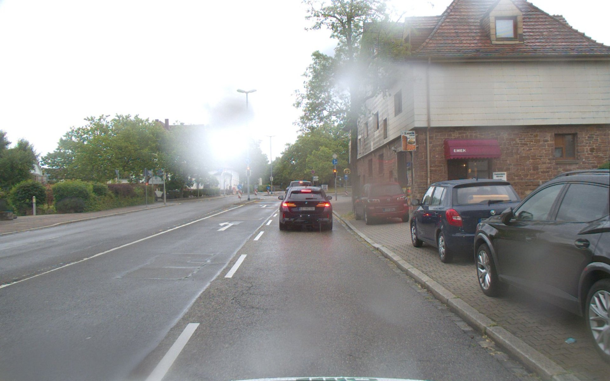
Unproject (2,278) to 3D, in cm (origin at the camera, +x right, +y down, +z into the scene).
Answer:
(-505, 142, 842)

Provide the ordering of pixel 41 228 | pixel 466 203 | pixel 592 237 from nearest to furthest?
pixel 592 237, pixel 466 203, pixel 41 228

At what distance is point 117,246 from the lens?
12909 millimetres

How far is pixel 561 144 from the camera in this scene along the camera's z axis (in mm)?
24149

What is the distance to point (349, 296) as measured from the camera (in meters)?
7.21

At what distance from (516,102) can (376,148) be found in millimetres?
10839

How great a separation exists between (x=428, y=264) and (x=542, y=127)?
57.3 ft

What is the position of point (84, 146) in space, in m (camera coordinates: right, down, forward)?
(-29.91, -5.13, 68.10)

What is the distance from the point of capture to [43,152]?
5911cm

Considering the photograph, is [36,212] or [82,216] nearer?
[82,216]

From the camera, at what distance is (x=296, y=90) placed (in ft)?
81.8

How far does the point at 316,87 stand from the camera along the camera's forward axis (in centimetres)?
2328

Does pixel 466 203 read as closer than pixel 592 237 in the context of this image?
No

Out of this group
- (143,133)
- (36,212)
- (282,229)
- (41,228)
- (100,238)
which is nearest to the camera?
(100,238)

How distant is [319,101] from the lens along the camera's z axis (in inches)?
968

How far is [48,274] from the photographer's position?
28.7 ft

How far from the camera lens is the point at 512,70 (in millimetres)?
23606

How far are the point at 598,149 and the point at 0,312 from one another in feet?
82.2

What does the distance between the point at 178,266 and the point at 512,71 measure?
19.4 m

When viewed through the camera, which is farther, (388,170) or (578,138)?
(388,170)

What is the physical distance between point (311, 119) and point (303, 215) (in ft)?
32.0

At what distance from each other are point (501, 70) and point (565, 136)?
14.2 ft

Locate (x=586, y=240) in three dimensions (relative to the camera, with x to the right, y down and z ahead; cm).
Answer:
(236, 43, 438)
